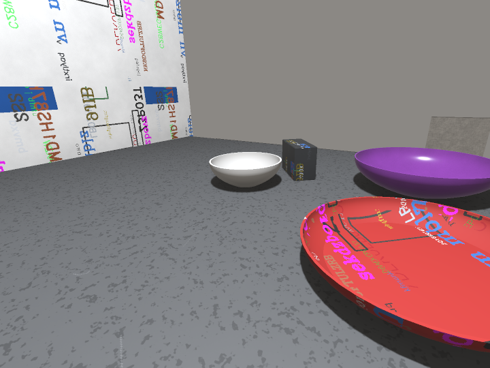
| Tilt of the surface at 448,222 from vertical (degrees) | 47 |
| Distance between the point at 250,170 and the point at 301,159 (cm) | 8.0 |
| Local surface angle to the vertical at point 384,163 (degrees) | 50 |
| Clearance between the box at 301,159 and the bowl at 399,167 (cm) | 4.4 |
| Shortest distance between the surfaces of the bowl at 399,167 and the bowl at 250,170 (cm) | 8.4 |
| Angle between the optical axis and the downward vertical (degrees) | 71 |
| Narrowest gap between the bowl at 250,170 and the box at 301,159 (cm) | 1.6 |
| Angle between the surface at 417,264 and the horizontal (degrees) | 0 |
